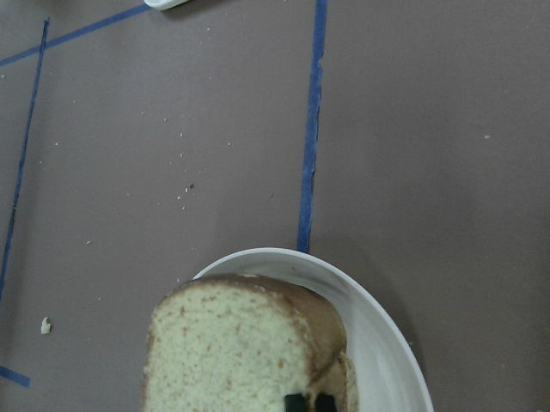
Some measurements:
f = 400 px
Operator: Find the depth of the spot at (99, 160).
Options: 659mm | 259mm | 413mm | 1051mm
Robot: 413mm
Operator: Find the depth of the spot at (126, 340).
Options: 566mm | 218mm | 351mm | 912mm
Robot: 351mm
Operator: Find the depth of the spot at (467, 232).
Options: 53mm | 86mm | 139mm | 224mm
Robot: 224mm
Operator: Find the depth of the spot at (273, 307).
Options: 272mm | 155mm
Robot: 155mm
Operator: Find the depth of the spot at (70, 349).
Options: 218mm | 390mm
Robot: 390mm
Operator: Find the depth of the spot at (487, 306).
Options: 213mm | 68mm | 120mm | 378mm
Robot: 213mm
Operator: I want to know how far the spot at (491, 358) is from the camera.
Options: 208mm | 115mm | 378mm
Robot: 208mm
